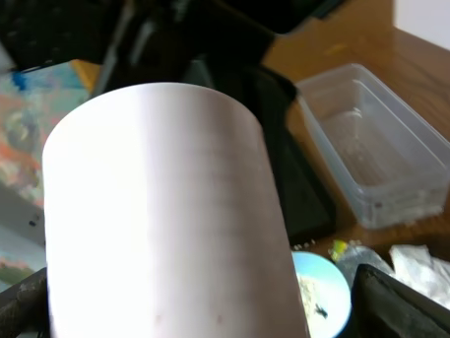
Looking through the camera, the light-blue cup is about 16.1in away.
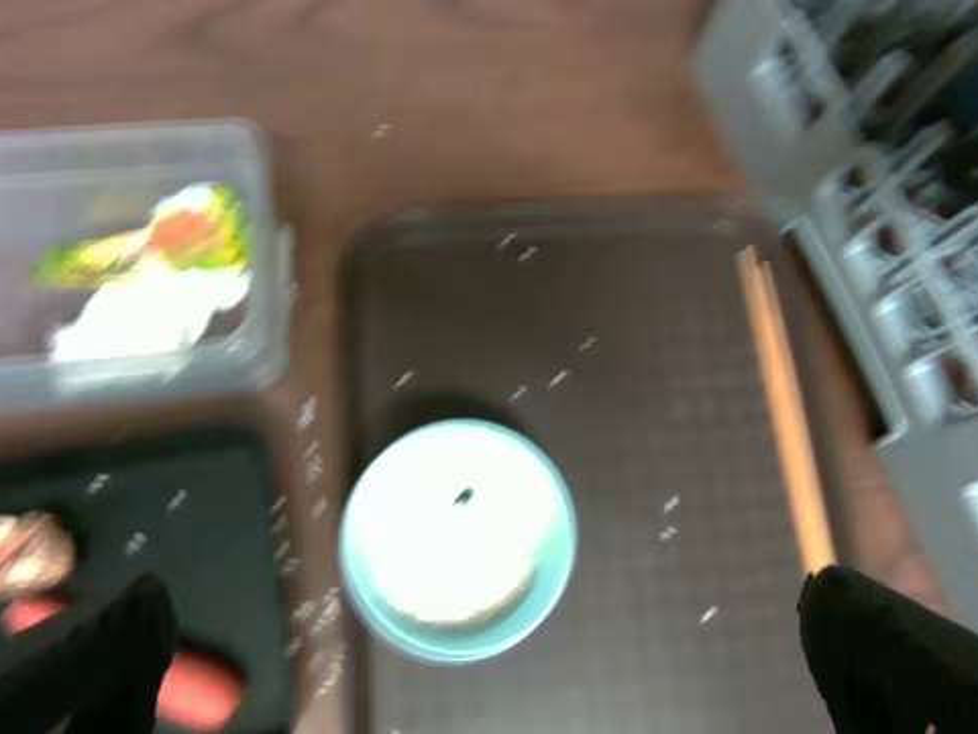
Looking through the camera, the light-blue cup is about 13.6in away.
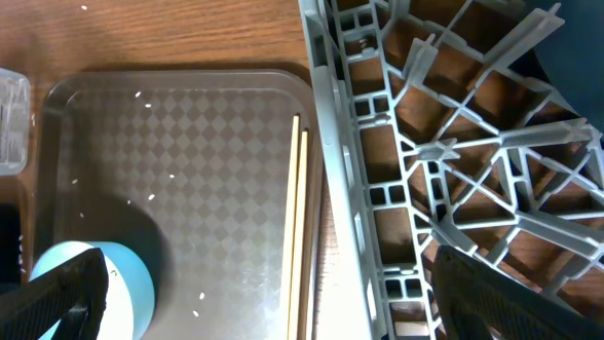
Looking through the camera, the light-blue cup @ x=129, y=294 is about 11.3in away.
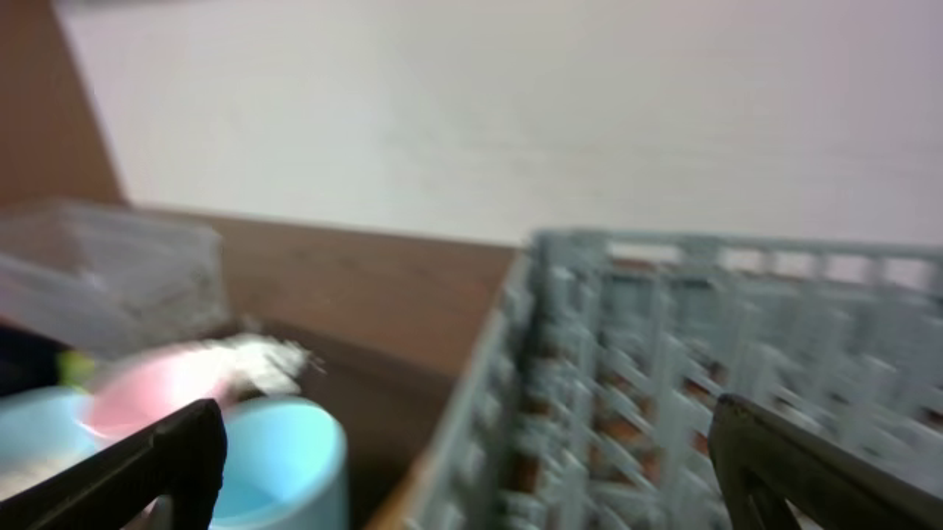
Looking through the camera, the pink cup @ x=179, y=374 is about 12.4in away.
